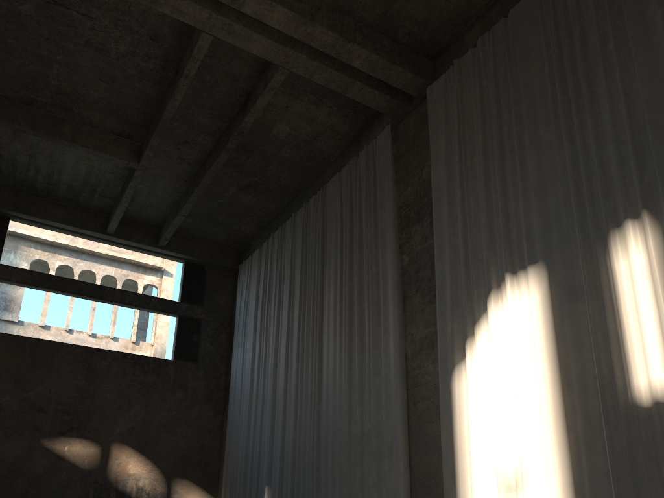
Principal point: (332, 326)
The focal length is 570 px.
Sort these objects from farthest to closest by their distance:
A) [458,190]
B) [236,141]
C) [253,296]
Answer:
[253,296], [236,141], [458,190]

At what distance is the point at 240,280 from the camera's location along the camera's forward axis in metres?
17.0

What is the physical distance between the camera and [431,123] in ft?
32.6

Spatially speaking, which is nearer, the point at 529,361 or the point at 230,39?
the point at 529,361

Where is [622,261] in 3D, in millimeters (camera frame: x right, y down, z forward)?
(3213, -712, 6297)

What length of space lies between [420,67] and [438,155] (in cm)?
196

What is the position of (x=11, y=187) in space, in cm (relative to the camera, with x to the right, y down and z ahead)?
(-829, -358, 1475)

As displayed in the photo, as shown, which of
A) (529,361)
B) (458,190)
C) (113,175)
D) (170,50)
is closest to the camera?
(529,361)

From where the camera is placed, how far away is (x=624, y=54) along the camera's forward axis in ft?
22.4

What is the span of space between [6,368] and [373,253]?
959 cm

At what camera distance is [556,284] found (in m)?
7.00

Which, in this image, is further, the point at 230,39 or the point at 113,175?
the point at 113,175

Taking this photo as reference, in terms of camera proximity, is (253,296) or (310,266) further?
(253,296)

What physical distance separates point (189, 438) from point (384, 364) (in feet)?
26.7

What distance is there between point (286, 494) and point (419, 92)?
839 centimetres

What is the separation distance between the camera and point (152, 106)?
11801 millimetres

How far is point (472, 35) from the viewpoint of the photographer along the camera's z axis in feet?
31.8

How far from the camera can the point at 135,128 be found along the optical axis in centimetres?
1246

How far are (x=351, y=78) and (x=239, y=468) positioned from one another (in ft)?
30.7

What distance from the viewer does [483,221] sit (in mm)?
8274

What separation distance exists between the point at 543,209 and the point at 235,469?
33.7 ft

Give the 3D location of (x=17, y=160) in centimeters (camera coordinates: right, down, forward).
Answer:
(-752, -396, 1365)

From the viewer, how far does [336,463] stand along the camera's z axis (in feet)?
34.5
